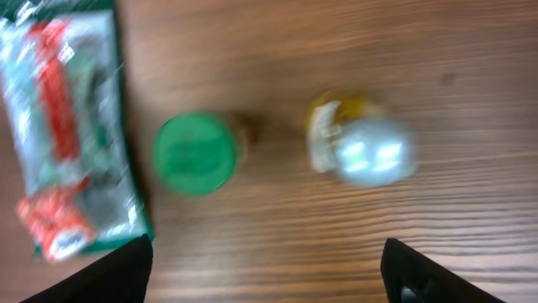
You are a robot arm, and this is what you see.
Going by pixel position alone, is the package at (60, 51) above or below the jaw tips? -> above
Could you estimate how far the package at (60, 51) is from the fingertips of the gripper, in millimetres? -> 279
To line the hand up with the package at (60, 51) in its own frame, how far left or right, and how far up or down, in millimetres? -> left: 193; up: 51
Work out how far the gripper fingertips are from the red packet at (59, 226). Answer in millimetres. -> 293
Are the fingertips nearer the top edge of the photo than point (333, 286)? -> yes
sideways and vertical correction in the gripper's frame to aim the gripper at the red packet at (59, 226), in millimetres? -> left: 219; down: 120
